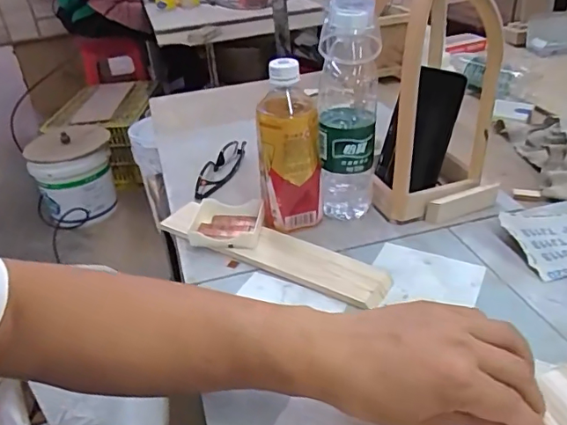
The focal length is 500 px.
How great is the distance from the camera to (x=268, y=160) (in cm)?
53.5

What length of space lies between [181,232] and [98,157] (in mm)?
1495

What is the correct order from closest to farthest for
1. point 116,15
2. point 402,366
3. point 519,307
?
point 402,366 < point 519,307 < point 116,15

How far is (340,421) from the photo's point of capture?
0.37 metres

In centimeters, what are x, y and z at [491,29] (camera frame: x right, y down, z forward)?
(22.0, -19.4, 53.1)

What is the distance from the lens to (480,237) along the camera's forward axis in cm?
55.5

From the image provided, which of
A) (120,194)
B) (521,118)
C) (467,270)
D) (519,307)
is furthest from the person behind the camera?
(120,194)

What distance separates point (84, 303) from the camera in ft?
1.18

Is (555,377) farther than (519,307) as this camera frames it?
No

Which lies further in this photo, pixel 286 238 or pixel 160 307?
pixel 286 238

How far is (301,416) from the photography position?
0.38 metres

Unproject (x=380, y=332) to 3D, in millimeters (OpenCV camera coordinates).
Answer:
(64, 78, 332)

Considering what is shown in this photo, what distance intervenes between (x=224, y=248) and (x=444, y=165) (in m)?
0.30

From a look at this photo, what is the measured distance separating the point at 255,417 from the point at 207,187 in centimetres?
33.6

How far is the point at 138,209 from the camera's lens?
202.8 centimetres

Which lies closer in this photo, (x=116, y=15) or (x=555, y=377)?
(x=555, y=377)

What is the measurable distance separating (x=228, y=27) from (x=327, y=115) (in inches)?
46.10

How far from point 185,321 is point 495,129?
2.046ft

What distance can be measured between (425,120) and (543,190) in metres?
0.17

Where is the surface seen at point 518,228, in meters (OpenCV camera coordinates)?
(0.250, 0.017, 0.540)

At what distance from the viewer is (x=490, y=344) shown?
0.33 metres

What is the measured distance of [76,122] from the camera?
204.2 cm

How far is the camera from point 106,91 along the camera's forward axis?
2233mm
